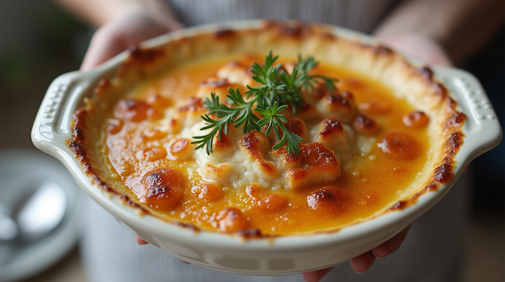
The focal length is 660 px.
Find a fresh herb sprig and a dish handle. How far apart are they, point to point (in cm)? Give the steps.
Fresh herb sprig: pixel (264, 102), depth ≈ 43.5 cm
Dish handle: pixel (473, 111), depth ≈ 45.2 cm
Offset across the image ≈ 14.5 cm
Depth offset = 45.2 − 43.5 = 1.7 cm
Straight-line distance = √(offset across the image² + depth offset²) = √(14.5² + 1.7²) = 14.6 cm
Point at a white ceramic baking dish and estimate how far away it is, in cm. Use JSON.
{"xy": [237, 246], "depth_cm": 36.6}
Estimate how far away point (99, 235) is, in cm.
59.7
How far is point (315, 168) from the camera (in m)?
0.413
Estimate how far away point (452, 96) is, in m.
0.475
